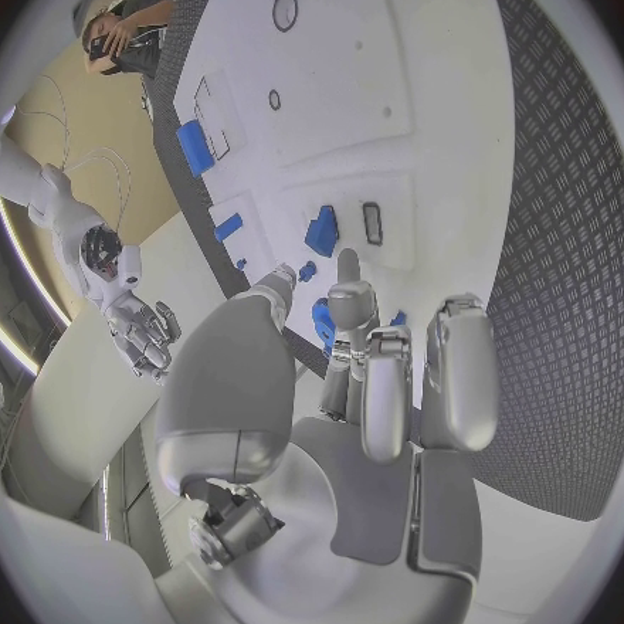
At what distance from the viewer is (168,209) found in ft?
3.175

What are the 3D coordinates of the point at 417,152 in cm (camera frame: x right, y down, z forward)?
(5.6, -6.8, 7.9)

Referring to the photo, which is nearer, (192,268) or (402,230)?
(402,230)

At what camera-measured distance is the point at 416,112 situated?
6.8cm

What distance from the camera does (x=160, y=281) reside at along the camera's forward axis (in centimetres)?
95.9

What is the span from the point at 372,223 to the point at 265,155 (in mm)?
110

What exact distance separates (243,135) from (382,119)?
0.468 feet

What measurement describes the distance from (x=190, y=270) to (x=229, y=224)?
1.119 meters

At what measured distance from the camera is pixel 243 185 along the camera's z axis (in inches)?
7.76

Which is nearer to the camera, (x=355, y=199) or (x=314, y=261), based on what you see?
(x=355, y=199)

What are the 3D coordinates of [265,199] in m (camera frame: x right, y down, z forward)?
(-0.048, -0.093, 0.182)

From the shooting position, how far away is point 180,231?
1029 millimetres

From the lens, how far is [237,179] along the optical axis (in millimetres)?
199

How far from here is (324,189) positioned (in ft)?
0.427

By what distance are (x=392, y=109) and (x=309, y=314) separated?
20.0cm

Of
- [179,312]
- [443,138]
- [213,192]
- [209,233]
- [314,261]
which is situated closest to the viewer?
[443,138]

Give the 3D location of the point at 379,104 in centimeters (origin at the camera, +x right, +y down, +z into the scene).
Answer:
(3.6, -8.8, 7.5)

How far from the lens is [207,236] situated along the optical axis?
37.7 centimetres

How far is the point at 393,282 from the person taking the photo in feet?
0.445

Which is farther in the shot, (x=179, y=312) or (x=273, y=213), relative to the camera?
(x=179, y=312)

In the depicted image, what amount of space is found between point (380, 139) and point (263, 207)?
139 mm

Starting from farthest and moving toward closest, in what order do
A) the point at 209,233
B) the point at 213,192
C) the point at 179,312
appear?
the point at 179,312 > the point at 209,233 > the point at 213,192

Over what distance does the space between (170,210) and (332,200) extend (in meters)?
1.352
